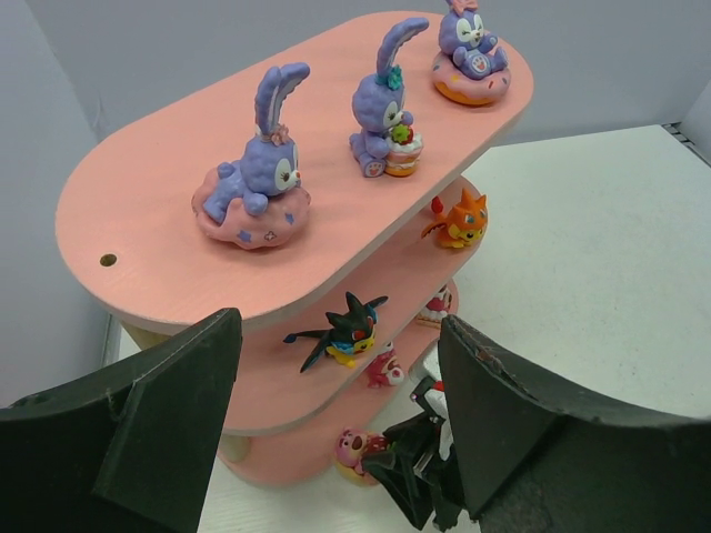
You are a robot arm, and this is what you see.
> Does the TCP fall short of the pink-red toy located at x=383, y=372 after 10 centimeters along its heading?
Yes
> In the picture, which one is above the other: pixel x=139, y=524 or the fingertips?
In the picture, the fingertips are above pixel x=139, y=524.
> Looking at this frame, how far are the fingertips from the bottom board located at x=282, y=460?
I estimate 38.8 centimeters.
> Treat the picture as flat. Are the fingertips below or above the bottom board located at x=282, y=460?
The fingertips appear above the bottom board located at x=282, y=460 in the picture.
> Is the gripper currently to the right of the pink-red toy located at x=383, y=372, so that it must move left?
No
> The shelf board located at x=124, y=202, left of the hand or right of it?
Left, no doubt.
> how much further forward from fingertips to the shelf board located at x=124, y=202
Approximately 10.5 centimeters.
